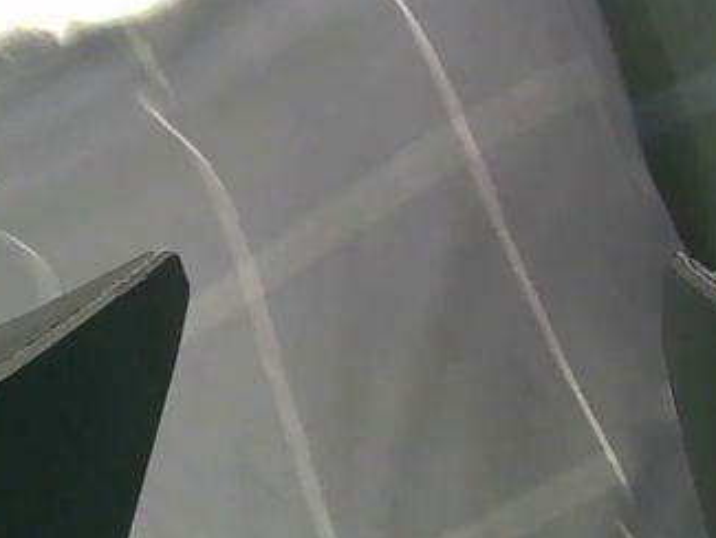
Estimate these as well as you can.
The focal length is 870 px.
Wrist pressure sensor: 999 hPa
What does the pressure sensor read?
The pressure sensor reads 999 hPa.

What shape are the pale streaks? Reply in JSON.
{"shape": "long, thin, slightly curved lines"}

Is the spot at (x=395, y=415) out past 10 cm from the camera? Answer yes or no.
yes

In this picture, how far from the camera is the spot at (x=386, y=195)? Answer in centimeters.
25.2 cm.

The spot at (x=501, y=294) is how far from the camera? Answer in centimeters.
Looks like 23.5 cm.

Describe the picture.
Two dark gripper fingers reach in from the sides over a grey surface crossed by pale curved streaks and fainter diagonal bands, with a bright patch at the top left.

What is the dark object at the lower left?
A gripper finger

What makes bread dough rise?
Yeast

